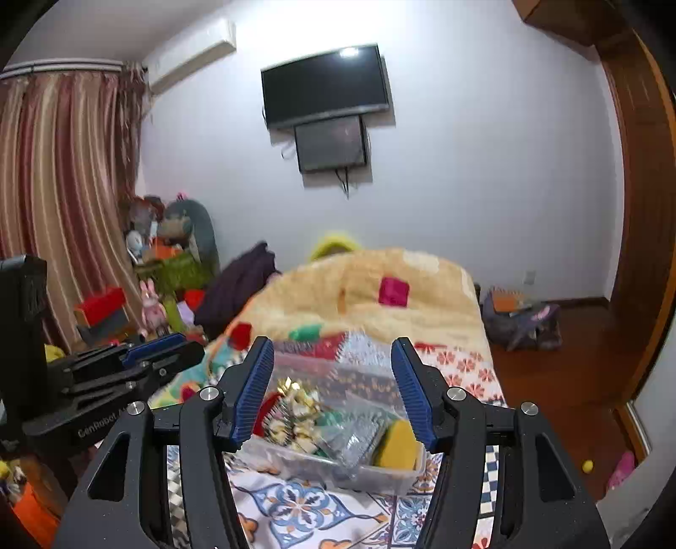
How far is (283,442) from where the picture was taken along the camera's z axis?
9.83 inches

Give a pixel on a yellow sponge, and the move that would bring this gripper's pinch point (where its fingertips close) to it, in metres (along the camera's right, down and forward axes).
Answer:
[396, 441], offset (0.068, 0.130, 0.098)

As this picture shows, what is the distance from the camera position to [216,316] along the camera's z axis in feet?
2.85

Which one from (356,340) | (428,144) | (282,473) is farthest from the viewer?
(428,144)

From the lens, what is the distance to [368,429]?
224 mm

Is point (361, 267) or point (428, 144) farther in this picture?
point (428, 144)

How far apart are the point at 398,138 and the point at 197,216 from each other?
4.630 ft

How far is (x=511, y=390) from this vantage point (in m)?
0.90

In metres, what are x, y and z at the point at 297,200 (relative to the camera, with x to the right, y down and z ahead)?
(-0.204, -0.490, 1.559)

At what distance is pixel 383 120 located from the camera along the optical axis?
4.096 ft

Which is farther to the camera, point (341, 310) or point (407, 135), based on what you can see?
point (407, 135)

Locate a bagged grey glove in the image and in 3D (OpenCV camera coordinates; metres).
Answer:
[358, 435], at (0.028, 0.150, 0.219)

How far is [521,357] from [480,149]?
3.808 feet

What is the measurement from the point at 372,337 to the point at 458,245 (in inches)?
43.84

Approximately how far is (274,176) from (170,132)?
1065mm

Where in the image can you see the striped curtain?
(62, 190)

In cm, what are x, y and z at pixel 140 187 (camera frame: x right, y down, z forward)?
(-167.9, -82.3, 176.0)

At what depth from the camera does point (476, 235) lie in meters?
1.36

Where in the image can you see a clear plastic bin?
[295, 462]

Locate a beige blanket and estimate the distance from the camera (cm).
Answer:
[371, 292], 73.6 cm

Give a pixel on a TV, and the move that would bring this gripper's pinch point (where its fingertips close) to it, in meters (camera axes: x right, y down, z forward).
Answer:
(326, 85), offset (-0.022, -1.125, 1.032)

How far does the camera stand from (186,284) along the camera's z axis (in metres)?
1.59

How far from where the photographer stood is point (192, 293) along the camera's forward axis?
119.5 centimetres
